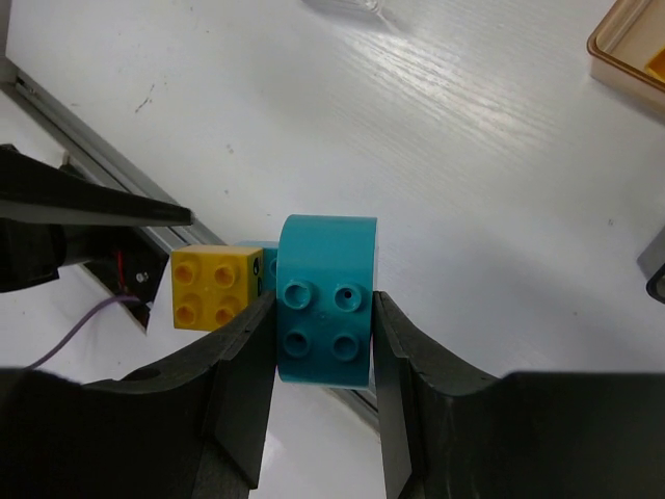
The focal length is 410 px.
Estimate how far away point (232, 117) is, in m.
0.37
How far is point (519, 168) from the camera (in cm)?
26.6
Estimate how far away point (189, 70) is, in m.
0.38
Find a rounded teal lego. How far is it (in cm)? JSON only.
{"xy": [324, 301], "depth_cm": 13.0}
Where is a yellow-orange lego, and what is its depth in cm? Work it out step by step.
Location: (213, 286)
Edges: (173, 288), (262, 288)
Apparent span = 262 - 173 = 89 px
Physical span: about 3.4 cm
Distance from the camera = focal length * physical span / apparent span = 410 * 3.4 / 89 = 15.7 cm
